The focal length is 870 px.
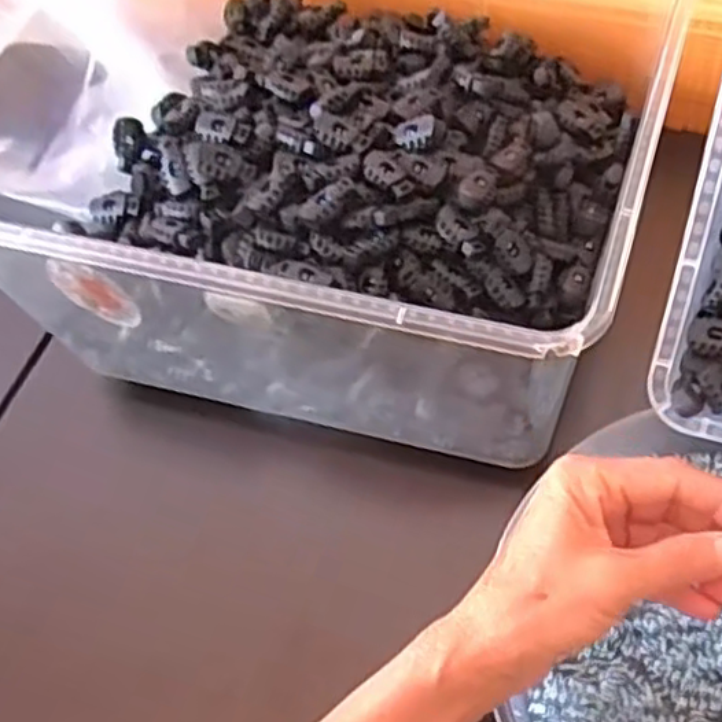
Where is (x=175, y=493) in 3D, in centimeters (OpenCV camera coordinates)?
(-11.4, 8.5, 55.9)

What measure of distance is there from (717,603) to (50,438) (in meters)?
0.373

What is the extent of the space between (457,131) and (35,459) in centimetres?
29.1

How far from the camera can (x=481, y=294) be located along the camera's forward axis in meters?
0.417

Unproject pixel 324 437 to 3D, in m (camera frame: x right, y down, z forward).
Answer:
(-0.023, 0.053, 0.593)

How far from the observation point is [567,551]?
300 mm

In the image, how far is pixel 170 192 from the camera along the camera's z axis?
481mm

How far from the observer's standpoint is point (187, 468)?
56.2 centimetres

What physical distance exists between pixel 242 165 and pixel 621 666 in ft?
0.998

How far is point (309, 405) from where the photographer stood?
44.4 cm

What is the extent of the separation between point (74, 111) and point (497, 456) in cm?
36.1

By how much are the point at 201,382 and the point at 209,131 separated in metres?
0.124

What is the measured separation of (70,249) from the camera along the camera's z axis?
14.58 inches

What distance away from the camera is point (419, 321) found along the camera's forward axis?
32.0cm

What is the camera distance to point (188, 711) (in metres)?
0.548

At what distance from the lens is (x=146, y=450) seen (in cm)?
54.7

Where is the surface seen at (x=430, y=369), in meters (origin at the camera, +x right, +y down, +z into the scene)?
(0.033, 0.005, 0.403)
